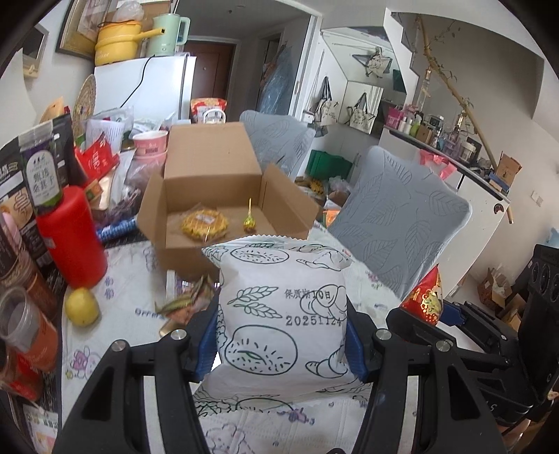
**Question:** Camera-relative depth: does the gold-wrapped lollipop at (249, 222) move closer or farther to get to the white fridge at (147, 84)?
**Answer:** farther

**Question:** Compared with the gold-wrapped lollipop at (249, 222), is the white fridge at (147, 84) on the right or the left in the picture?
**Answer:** left

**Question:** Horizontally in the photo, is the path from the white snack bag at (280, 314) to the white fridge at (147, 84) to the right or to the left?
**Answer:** left

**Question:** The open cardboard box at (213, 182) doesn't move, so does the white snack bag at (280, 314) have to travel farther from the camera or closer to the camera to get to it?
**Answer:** farther

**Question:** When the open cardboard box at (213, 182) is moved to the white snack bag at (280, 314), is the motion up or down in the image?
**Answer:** down

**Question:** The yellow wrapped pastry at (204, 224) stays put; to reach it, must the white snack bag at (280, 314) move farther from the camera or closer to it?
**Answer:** farther

